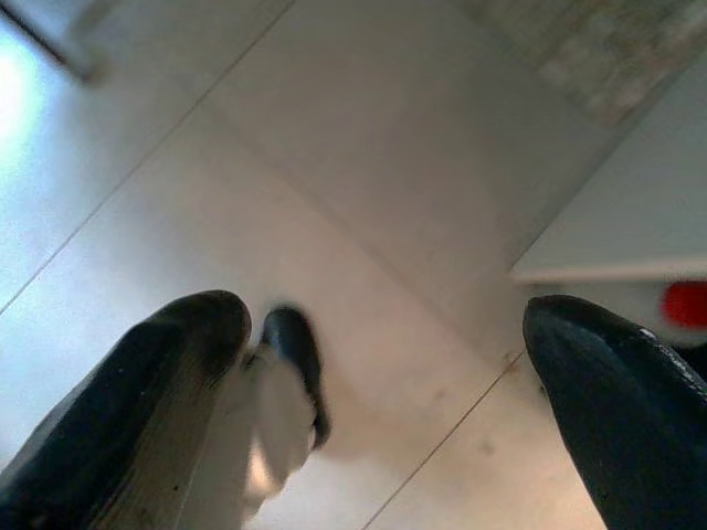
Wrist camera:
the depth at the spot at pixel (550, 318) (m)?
around 0.087 meters

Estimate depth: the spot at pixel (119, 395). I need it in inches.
around 2.4 inches

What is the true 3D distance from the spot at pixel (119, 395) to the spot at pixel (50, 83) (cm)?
around 73.3 centimeters

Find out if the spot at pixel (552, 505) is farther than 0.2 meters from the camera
yes

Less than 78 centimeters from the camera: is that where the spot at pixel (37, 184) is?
yes

